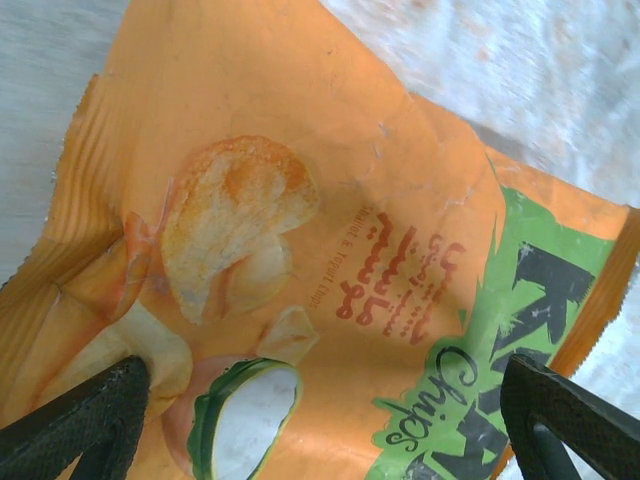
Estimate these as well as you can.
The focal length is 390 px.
Looking through the camera, the spot at pixel (286,268) is about 9.1 centimeters away.
Measured from the camera, the spot at pixel (456,292) is 10.0 centimeters away.
From where the picture was taken, the spot at pixel (39,298) is about 8.7 centimeters away.
The estimated depth of the spot at pixel (58,79) from the camera is 8.8 centimeters.
The distance from the camera to the spot at pixel (522,213) is 10.6 centimeters.
Looking through the camera, the spot at pixel (164,186) is about 8.5 centimeters away.
The z-distance from the camera to the spot at pixel (540,410) is 7.8 centimeters.
